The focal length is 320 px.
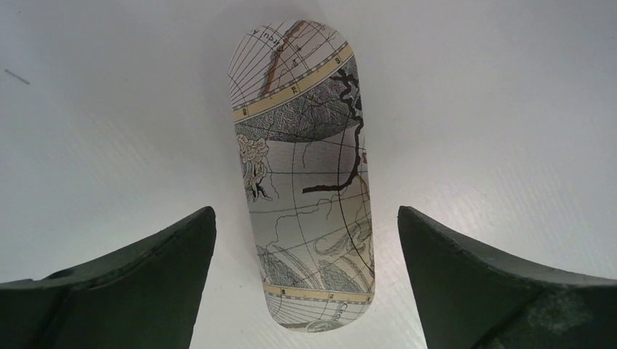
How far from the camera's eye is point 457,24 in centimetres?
16.4

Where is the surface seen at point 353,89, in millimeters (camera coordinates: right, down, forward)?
(19, -40, 143)

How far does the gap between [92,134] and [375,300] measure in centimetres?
19.5

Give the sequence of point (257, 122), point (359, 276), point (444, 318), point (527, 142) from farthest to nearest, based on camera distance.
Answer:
point (527, 142)
point (359, 276)
point (257, 122)
point (444, 318)

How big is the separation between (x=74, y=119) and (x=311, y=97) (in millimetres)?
134

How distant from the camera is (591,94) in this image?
17.4 centimetres

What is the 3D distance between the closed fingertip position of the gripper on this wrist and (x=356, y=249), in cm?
3.1

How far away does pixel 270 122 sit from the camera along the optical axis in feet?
0.444

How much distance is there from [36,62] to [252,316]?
0.188 meters

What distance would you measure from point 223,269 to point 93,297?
133 millimetres

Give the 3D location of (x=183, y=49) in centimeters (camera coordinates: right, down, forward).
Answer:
(-6.7, -6.7, 16.4)

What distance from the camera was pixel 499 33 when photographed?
0.165 metres

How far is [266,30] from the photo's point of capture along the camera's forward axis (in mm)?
138

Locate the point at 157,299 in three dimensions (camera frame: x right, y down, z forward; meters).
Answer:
(-0.045, 0.036, 0.091)

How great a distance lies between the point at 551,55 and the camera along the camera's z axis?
0.169 meters

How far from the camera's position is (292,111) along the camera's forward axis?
0.136 metres

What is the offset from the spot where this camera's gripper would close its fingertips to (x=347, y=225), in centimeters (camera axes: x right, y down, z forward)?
(1.9, 0.5, 0.0)

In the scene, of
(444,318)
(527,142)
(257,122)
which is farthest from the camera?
(527,142)

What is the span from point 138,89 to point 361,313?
0.167m

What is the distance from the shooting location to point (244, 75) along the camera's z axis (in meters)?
0.138

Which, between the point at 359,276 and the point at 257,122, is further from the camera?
the point at 359,276

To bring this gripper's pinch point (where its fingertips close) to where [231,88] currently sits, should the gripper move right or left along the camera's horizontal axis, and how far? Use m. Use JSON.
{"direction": "left", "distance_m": 0.034}

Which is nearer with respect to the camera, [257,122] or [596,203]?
[257,122]

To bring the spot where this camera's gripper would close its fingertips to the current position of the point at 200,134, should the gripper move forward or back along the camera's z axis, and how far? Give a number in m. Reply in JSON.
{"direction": "forward", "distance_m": 0.024}

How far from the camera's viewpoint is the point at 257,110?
5.33 inches

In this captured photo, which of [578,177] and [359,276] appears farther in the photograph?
[578,177]

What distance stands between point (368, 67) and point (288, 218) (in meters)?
0.091
